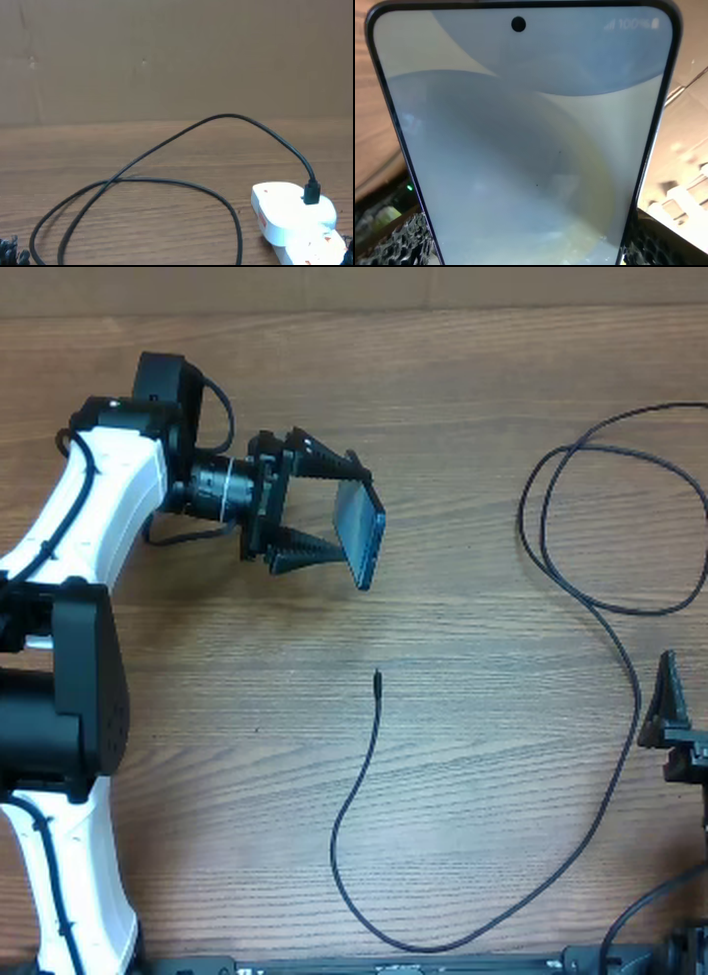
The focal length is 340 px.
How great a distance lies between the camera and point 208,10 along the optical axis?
56.8 centimetres

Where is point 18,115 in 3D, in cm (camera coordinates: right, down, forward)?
(-28.7, -3.1, 61.5)

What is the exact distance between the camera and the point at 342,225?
0.377 m

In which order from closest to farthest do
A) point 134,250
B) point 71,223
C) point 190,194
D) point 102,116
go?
point 134,250 → point 71,223 → point 190,194 → point 102,116

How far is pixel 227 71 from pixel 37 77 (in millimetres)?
335

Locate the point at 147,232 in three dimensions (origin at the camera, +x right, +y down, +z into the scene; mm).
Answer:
(-32, 109, 370)

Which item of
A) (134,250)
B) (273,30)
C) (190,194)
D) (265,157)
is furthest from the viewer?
(273,30)

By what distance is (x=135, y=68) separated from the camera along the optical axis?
59.8cm

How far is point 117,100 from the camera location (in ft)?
2.033

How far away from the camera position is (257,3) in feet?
1.868

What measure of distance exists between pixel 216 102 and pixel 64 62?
281mm

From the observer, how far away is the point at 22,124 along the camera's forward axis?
0.622 m

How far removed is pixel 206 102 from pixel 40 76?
300mm

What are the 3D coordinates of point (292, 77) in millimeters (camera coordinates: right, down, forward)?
(217, -102, 629)

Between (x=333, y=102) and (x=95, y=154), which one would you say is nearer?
(x=95, y=154)

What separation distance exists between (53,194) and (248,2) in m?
0.429

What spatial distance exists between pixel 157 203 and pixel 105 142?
0.189 metres

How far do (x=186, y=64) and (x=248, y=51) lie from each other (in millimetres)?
114

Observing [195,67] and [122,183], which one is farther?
[195,67]

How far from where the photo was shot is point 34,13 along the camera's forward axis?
1.797 feet

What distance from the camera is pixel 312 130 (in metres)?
0.604

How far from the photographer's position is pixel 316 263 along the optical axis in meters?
0.292

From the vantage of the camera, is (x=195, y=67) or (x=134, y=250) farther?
(x=195, y=67)
